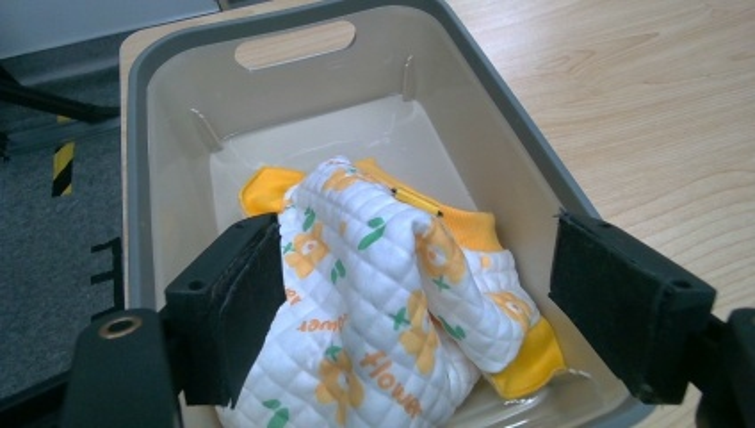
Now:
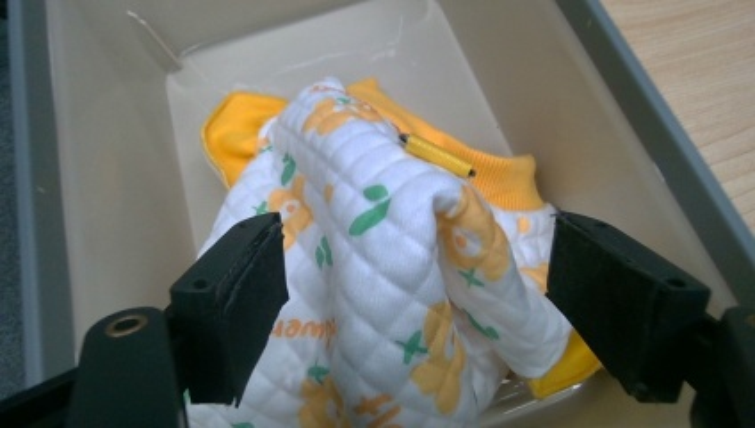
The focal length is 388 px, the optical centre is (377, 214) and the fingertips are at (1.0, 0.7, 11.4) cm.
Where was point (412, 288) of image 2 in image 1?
[400, 279]
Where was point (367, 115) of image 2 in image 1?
[369, 179]
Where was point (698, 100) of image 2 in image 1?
[621, 176]
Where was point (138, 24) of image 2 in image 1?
[197, 117]
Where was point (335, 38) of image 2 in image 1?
[342, 129]
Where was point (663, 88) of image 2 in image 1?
[593, 166]
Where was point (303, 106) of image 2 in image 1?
[322, 174]
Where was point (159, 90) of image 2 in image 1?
[205, 164]
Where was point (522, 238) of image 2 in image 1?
[485, 272]
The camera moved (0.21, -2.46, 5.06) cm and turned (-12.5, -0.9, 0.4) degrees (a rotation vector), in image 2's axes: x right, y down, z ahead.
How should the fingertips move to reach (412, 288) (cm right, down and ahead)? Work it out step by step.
In image 1: (400, 279)
Lens distortion: small
Without the rotation = (400, 279) rotated by (12.5, 0.9, -0.4) degrees = (406, 194)
Disparity in y = 194 - 288 = -94 px
Pixels from centre = 194 - 214 = -20 px
Depth = (focal length * move down - pixels from centre * move ahead) / disparity = (388 * (-2.46) - (-20) * 5.06) / (-94) = (-954.48 - (-101.2)) / (-94) = -853.28 / (-94) = 9.1 cm
Right of the camera = (x - centre x) * depth / focal length = (412 - 377) * 9.1 / 388 = 0.8 cm
Down from the camera = (y - centre y) * depth / focal length = (288 - 214) * 9.1 / 388 = 1.7 cm
Offset = (right, down, depth) - fingertips = (0.8, 1.7, 9.1) - (1.0, 0.7, 11.4) = (-0.2, 1.0, -2.3) cm
Would closing now pinch that exact spot? yes
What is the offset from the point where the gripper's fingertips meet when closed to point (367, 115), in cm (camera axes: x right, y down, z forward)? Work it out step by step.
In image 1: (369, 179)
Lens distortion: small, but there's too little parallax to triangulate reliably
Depth by eye ≈ 13.7 cm
Right of the camera = (x - centre x) * depth / focal length = (367 - 377) * 13.7 / 388 = -0.4 cm
Down from the camera = (y - centre y) * depth / focal length = (115 - 214) * 13.7 / 388 = -3.5 cm
Offset = (right, down, depth) - fingertips = (-0.4, -3.5, 13.7) - (1.0, 0.7, 11.4) = (-1.4, -4.2, 2.3) cm
Would closing now pinch that exact spot? no
